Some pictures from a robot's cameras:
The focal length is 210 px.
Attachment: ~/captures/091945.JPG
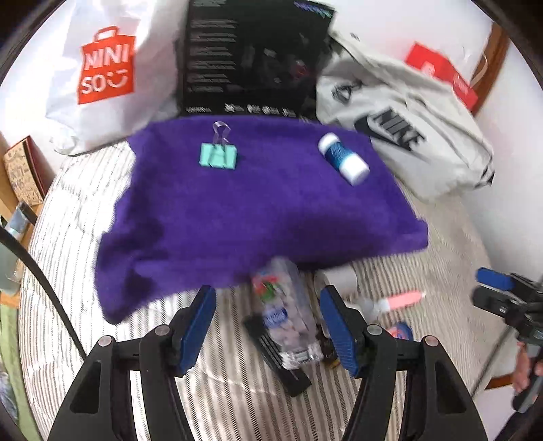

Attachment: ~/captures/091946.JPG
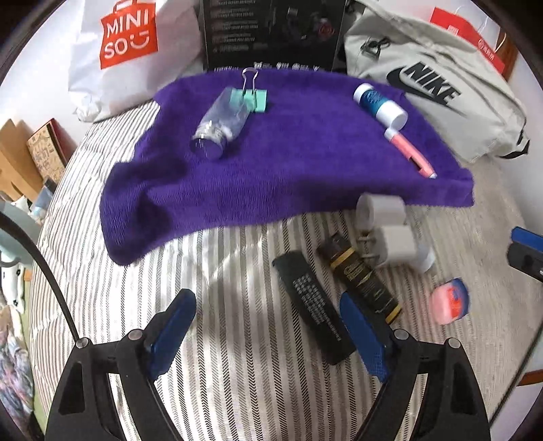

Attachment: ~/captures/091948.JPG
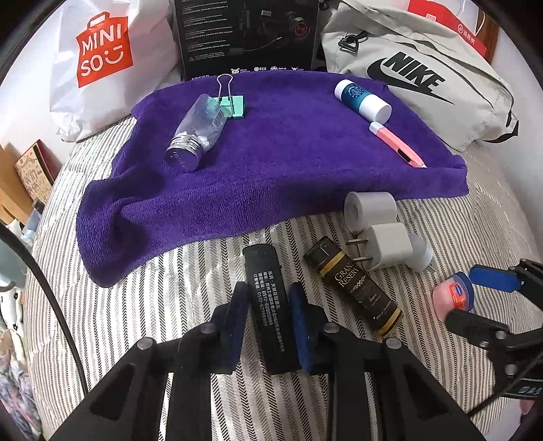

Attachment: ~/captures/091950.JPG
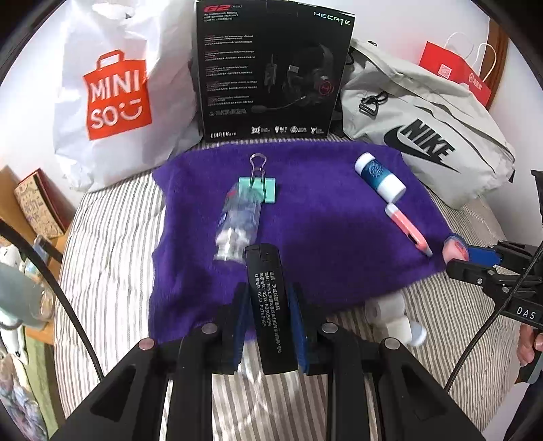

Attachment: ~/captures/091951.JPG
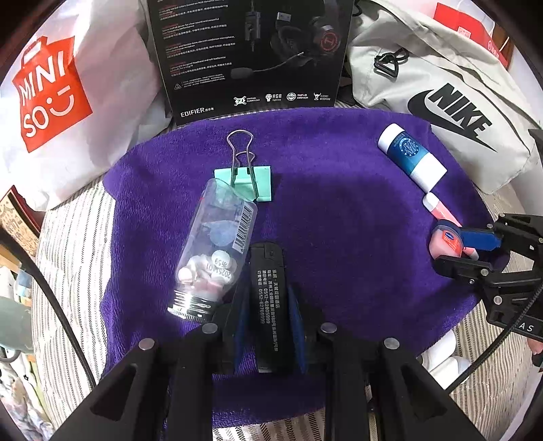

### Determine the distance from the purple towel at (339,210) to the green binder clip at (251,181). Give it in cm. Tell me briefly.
The distance is about 7.1 centimetres.

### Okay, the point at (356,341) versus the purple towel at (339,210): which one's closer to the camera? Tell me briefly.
Pretty sure it's the point at (356,341).

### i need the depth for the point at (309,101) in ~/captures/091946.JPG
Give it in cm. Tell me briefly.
Depth: 22.7 centimetres.

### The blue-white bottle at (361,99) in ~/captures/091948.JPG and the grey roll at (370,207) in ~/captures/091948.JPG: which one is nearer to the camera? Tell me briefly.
Pretty sure it's the grey roll.

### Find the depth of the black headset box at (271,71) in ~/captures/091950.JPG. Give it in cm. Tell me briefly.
I'd estimate 22.0 centimetres.

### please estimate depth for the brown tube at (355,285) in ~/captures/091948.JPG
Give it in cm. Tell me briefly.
About 12.0 centimetres.

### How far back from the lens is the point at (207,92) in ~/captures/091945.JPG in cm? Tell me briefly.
Roughly 26.4 centimetres.

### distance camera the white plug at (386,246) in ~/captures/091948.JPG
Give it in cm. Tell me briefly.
It's roughly 11.5 centimetres from the lens.

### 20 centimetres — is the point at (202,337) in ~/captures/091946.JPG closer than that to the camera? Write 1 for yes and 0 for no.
1

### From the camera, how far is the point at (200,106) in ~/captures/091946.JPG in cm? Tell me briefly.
Close to 20.6 centimetres.

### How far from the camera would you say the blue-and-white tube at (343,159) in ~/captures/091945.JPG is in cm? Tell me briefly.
That's 25.8 centimetres.

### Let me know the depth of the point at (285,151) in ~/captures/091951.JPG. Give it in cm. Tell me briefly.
The camera is 18.1 centimetres from the point at (285,151) in ~/captures/091951.JPG.

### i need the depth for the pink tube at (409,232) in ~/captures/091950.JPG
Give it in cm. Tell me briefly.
About 22.3 centimetres.

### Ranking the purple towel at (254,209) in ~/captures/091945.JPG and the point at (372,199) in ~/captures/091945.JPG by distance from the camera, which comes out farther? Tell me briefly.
The point at (372,199) in ~/captures/091945.JPG, by depth.

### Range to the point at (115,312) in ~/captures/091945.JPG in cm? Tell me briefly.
The camera is 12.0 centimetres from the point at (115,312) in ~/captures/091945.JPG.

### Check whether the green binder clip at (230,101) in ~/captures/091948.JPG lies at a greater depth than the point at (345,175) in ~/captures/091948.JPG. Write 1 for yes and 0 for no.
1

